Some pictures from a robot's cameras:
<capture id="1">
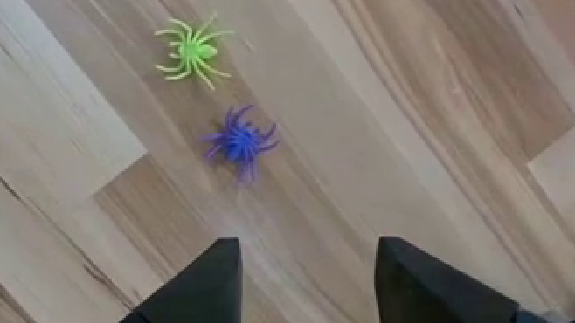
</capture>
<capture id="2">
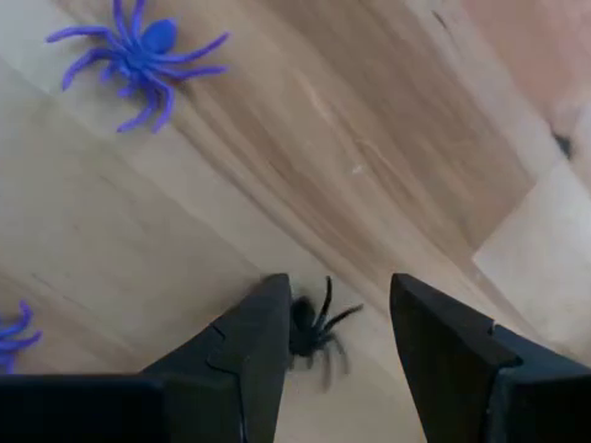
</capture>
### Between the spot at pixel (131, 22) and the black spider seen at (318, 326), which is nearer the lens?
spot at pixel (131, 22)

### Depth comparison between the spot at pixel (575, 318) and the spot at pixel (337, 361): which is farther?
spot at pixel (575, 318)

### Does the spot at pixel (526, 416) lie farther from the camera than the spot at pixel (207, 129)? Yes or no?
no

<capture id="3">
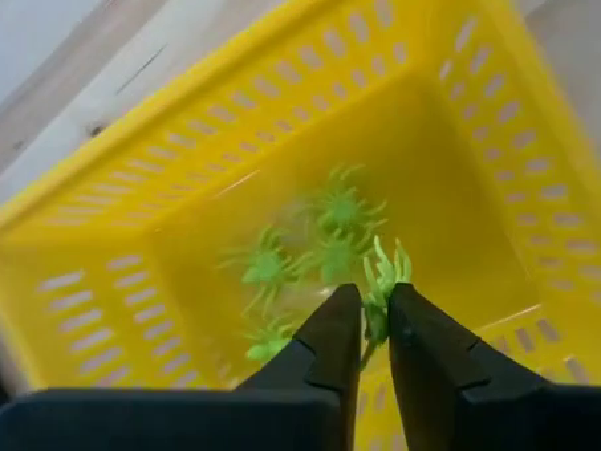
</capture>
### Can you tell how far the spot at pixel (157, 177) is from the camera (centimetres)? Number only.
13.6

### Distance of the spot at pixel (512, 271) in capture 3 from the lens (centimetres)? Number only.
13.2

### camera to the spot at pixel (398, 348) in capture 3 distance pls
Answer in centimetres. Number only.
8.6

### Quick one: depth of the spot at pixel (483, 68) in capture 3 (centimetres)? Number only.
9.5

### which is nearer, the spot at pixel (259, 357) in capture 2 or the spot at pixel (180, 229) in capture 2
spot at pixel (259, 357) in capture 2

